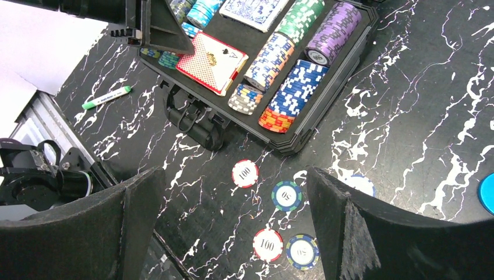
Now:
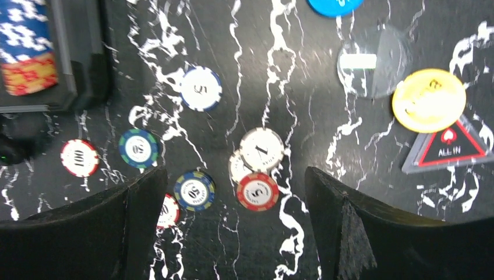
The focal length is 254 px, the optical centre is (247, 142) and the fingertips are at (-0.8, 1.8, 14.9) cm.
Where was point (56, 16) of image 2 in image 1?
[315, 104]
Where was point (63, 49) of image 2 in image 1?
[304, 121]
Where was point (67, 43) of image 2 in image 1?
[308, 119]
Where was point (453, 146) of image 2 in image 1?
out of view
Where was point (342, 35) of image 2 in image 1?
out of view
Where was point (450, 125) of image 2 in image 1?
out of view
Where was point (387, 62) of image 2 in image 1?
out of view
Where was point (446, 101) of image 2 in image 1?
out of view
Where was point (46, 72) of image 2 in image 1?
[286, 125]
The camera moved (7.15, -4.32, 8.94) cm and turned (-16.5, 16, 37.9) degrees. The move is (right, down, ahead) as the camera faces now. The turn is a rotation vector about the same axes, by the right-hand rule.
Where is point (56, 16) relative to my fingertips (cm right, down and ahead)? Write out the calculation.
Same point in image 1: (315, 104)
Lens distortion: small
Without the rotation = (315, 104) rotated by (16.5, -16, -37.9) degrees = (185, 16)
Disparity in x = 185 - 56 = 129 px
Pixels from centre = 185 - 247 = -62 px
Depth = (focal length × move right - pixels from centre × move ahead) / disparity = (254 × 7.15 - (-62) × 8.94) / 129 = (1816.1 - (-554.28)) / 129 = 2370.38 / 129 = 18.4 cm
Right of the camera ≈ -14.0 cm
Down from the camera ≈ -9.3 cm
Offset = (right, down, depth) - fingertips = (-14.0, -9.3, 18.4) - (-0.8, 1.8, 14.9) = (-13.2, -11.1, 3.5) cm
Between the fingers? no
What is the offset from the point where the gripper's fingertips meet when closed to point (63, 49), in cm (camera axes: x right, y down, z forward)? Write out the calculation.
Same point in image 1: (304, 121)
Lens distortion: small
Without the rotation = (304, 121) rotated by (16.5, -16, -37.9) degrees = (187, 39)
Disparity in x = 187 - 63 = 124 px
Pixels from centre = 187 - 247 = -60 px
Depth = (focal length × move right - pixels from centre × move ahead) / disparity = (254 × 7.15 - (-60) × 8.94) / 124 = (1816.1 - (-536.4)) / 124 = 2352.5 / 124 = 19.0 cm
Right of the camera ≈ -14.0 cm
Down from the camera ≈ -7.0 cm
Offset = (right, down, depth) - fingertips = (-14.0, -7.0, 19.0) - (-0.8, 1.8, 14.9) = (-13.2, -8.8, 4.1) cm
Between the fingers? no
